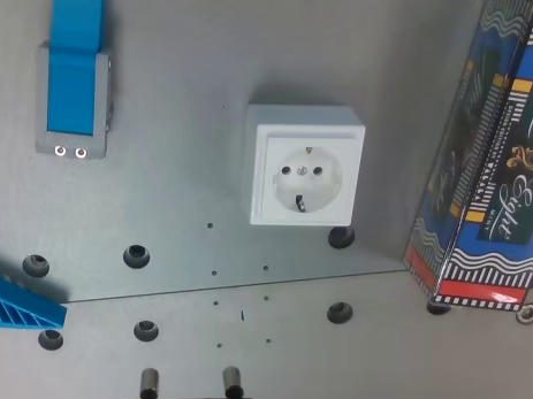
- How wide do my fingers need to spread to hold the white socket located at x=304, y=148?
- I'd estimate 0.064 m.
